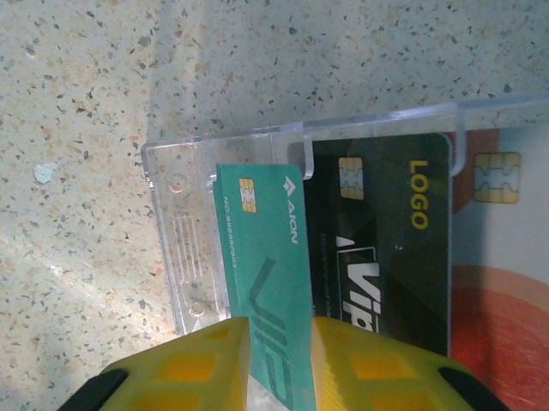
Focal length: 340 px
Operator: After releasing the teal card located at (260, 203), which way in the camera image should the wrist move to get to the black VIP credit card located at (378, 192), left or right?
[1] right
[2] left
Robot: [1]
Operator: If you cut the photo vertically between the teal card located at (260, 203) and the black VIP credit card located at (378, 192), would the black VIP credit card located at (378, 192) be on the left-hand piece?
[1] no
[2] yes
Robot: [1]
